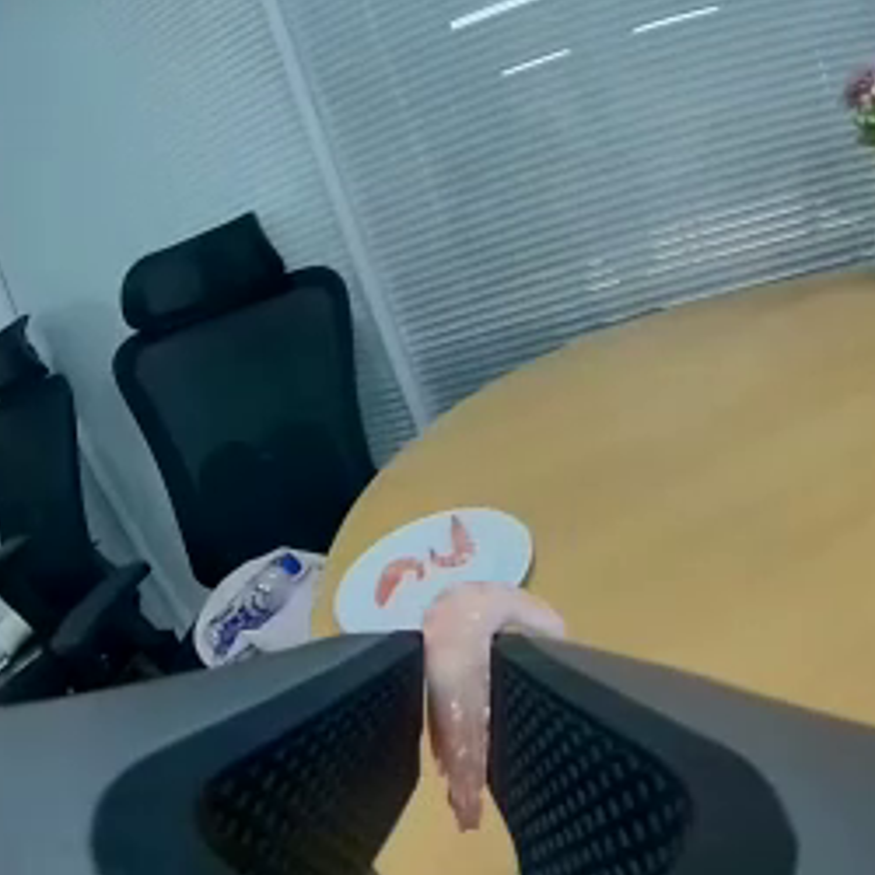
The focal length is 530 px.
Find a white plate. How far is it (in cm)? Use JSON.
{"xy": [502, 544], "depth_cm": 37.5}
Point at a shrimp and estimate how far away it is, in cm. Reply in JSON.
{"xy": [463, 754], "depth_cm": 9.6}
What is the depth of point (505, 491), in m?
0.47
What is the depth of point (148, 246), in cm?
108.7
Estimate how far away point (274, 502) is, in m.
0.97
